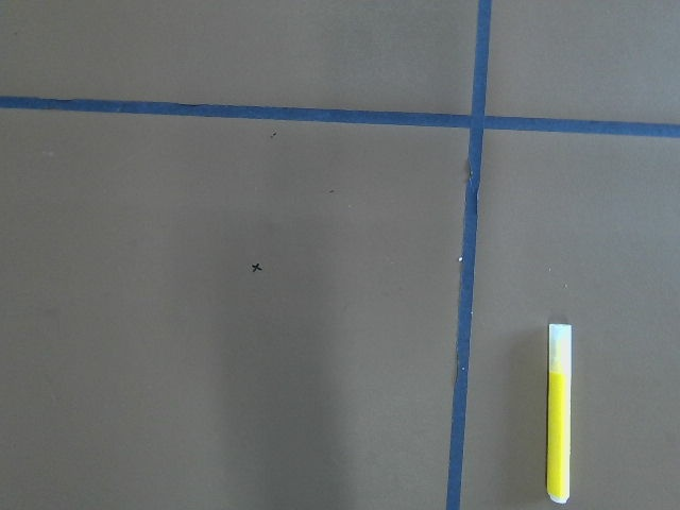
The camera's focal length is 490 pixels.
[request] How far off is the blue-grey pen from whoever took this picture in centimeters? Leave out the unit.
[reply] No blue-grey pen in view.
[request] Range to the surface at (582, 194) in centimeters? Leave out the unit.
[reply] 37.8
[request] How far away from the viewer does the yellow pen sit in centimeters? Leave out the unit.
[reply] 37.5
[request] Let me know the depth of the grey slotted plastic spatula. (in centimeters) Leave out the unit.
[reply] Not in frame.
